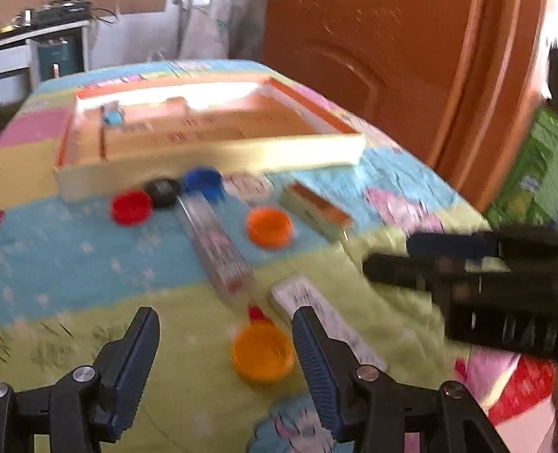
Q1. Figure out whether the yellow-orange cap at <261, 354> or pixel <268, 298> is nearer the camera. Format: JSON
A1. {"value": "yellow-orange cap at <261, 354>"}

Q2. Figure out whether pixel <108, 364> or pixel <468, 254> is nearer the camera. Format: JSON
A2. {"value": "pixel <108, 364>"}

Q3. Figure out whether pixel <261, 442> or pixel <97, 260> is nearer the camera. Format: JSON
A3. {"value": "pixel <261, 442>"}

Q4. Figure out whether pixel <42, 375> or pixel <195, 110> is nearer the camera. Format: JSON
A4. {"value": "pixel <42, 375>"}

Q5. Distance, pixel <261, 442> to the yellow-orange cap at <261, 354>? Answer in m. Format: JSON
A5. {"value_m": 0.045}

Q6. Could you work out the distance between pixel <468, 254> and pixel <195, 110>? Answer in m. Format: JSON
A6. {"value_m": 0.345}

